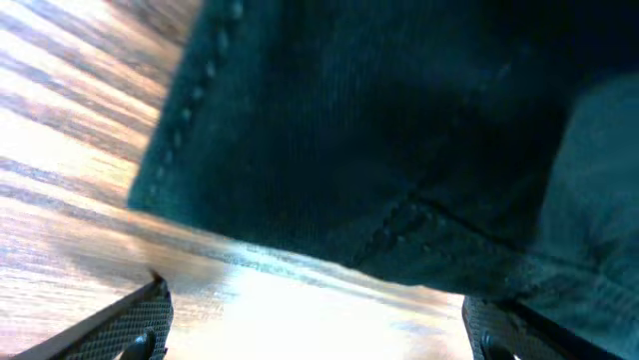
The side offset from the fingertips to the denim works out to 1.3 centimeters to the right.
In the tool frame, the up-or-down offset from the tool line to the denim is 5.2 centimeters up.
